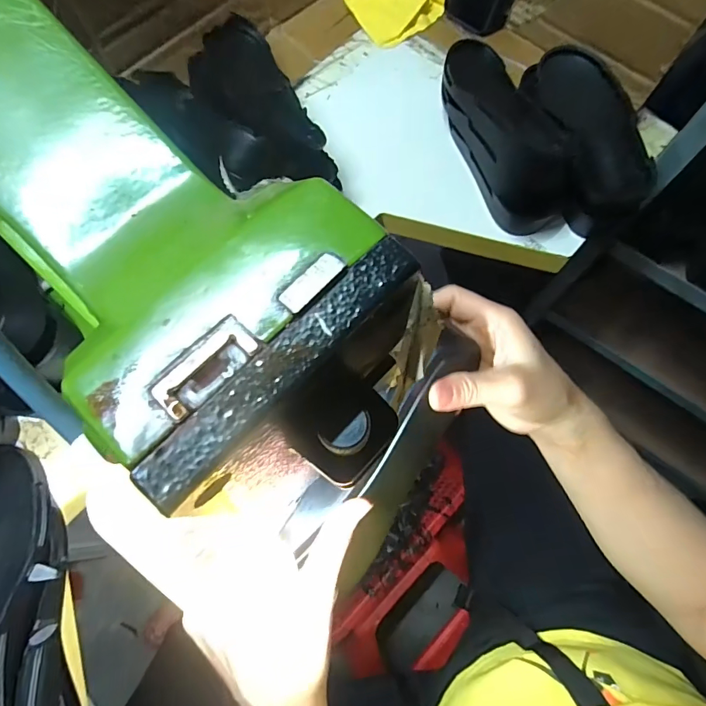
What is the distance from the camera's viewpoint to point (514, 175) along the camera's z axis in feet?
1.539

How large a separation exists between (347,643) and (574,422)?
31.18 inches

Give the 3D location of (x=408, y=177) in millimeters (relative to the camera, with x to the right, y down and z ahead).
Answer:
(71, -226, 550)

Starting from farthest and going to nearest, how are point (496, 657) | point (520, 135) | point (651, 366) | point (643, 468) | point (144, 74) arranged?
point (651, 366)
point (144, 74)
point (520, 135)
point (496, 657)
point (643, 468)

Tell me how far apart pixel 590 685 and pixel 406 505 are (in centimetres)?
61.7

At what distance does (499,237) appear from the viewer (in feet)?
1.687

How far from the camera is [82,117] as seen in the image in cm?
13.4

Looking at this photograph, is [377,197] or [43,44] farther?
[377,197]

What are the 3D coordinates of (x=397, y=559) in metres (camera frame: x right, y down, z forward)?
(0.096, 0.444, 0.917)

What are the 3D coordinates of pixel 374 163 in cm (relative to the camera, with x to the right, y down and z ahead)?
(2.8, -24.5, 55.3)

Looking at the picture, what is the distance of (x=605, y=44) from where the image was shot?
1.771 feet

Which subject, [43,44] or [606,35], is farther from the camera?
[606,35]

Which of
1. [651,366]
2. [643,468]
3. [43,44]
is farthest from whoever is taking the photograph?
[651,366]

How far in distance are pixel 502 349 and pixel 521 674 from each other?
0.312 meters

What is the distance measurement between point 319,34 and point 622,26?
396 millimetres

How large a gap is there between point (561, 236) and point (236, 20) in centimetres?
48.9

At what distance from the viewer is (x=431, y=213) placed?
536 mm

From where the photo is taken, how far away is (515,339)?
0.283m

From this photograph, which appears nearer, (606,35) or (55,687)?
(55,687)

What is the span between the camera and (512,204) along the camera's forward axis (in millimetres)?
485

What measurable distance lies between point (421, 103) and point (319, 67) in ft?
0.510

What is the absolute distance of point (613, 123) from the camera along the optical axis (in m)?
0.486

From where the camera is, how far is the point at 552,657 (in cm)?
38.8
